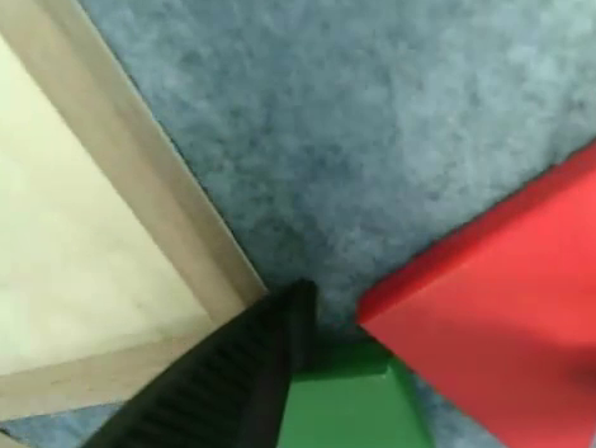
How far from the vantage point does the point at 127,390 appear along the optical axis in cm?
14.2

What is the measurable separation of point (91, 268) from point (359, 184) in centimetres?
6.3

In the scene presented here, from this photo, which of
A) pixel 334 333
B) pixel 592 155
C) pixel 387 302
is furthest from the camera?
pixel 334 333

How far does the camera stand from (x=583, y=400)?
10.8 cm

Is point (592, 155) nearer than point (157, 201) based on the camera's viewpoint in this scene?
Yes

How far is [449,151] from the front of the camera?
0.306 feet

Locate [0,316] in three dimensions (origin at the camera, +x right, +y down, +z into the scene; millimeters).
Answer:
(-71, 22, 147)

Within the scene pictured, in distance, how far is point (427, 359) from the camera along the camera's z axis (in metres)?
0.108

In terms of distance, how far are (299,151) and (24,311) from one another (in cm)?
8.4

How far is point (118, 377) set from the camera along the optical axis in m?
0.141

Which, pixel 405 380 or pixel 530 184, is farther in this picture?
pixel 405 380

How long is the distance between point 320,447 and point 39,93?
95 millimetres

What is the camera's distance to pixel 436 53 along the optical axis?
8.4 cm

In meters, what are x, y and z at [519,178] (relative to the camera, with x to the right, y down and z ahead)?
(0.037, -0.008, 0.093)

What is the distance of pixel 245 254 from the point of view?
0.392 ft

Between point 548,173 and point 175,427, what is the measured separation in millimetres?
69

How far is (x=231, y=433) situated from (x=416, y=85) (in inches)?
2.37

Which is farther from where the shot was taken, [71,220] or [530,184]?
[71,220]

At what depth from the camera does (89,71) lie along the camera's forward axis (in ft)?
0.300

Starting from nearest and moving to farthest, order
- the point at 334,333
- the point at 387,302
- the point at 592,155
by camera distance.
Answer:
the point at 592,155
the point at 387,302
the point at 334,333

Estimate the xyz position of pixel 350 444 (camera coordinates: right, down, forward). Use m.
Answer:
(0.012, 0.050, 0.132)

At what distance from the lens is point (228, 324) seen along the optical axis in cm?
10.5

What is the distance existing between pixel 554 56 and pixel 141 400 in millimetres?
80
